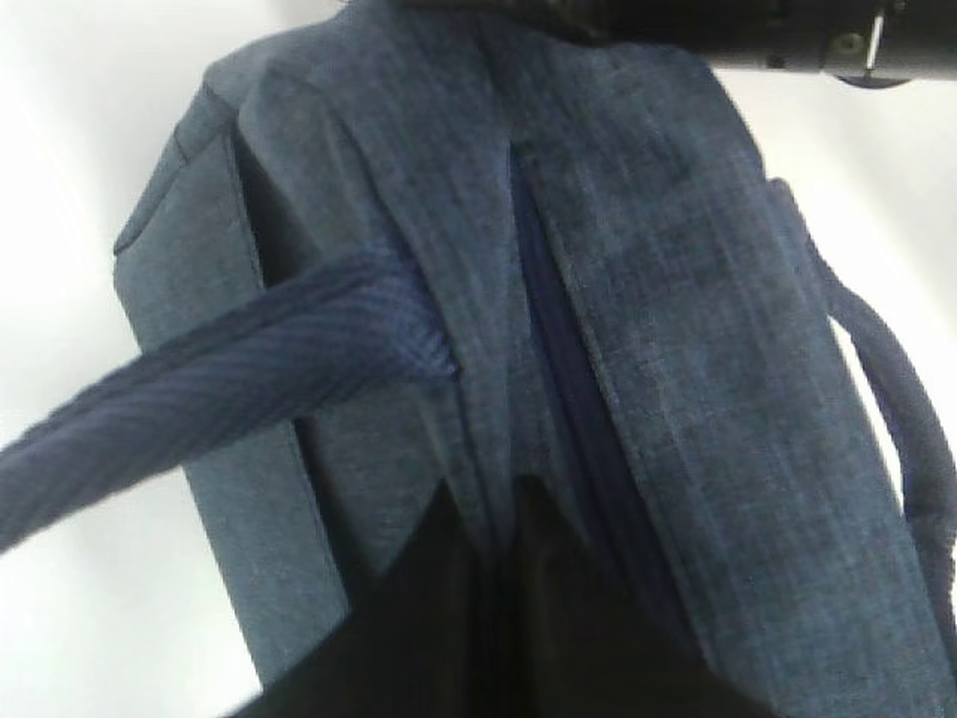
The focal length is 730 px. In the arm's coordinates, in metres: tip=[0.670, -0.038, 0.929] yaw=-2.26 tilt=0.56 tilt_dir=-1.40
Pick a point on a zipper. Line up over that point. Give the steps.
Zipper: pixel (561, 376)
Where the gripper would land: (324, 440)
Error right in the picture ≈ 0.004 m
Error up in the picture ≈ 0.024 m
Picture right, in the arm's axes = (cos(yaw), sin(yaw)) = (cos(-2.26), sin(-2.26)) = (-0.636, -0.772)
Picture up, in the arm's axes = (-sin(yaw), cos(yaw)) = (0.772, -0.636)
Move = error right × picture right + error up × picture up = 0.004 × (-0.636, -0.772) + 0.024 × (0.772, -0.636) = (0.016, -0.018) m
Goal = tip + move = (0.670, -0.038) + (0.016, -0.018) = (0.686, -0.056) m
Length of the move = √(0.016² + (-0.018)²) = 0.024 m
Lined up to begin with (within 0.02 m)? 0.024 ≥ 0.02, so no
